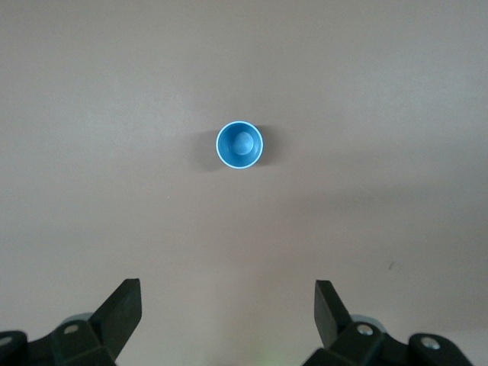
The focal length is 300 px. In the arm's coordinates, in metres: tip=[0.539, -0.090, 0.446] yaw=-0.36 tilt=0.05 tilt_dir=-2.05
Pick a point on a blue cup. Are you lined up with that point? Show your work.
Blue cup: pixel (239, 144)
Going straight down, the gripper lands at: (242, 187)
Gap right in the picture ≈ -0.004 m
Gap up in the picture ≈ 0.087 m
Picture right, in the arm's axes = (cos(yaw), sin(yaw)) = (cos(-0.36), sin(-0.36)) = (0.936, -0.352)
Picture up, in the arm's axes = (-sin(yaw), cos(yaw)) = (0.352, 0.936)
Move = gap right · picture right + gap up · picture up = -0.004 · (0.936, -0.352) + 0.087 · (0.352, 0.936) = (0.027, 0.083) m
Target = tip + move = (0.539, -0.090) + (0.027, 0.083) = (0.566, -0.007) m
Distance to move = √(0.027² + 0.083²) = 0.087 m
Lined up (within 0.02 m)? 0.087 ≥ 0.02, so no
